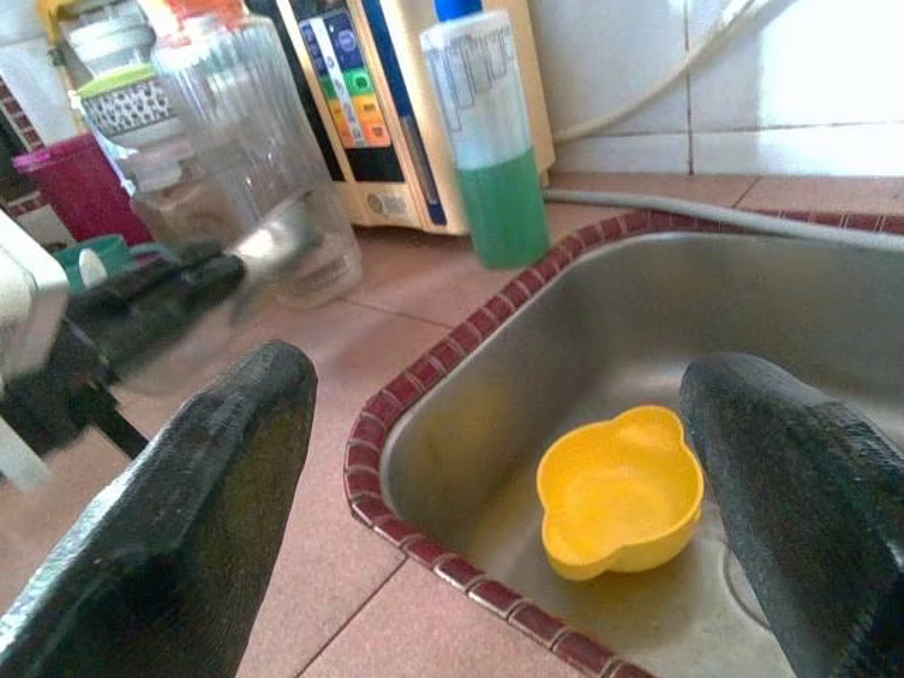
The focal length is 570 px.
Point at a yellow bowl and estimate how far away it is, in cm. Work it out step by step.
Pixel: (620, 490)
Opposite edges: (608, 420), (634, 572)
Size in pixels = sqrt((634 - 608)**2 + (572 - 420)**2) = 154 px
True size ~ 10.9 cm
Depth = focal length * true size / size in pixels = 570 * 10.9 / 154 = 40.3 cm
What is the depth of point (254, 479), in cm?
7.3
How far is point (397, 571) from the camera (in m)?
0.23
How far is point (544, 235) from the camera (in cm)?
42.8
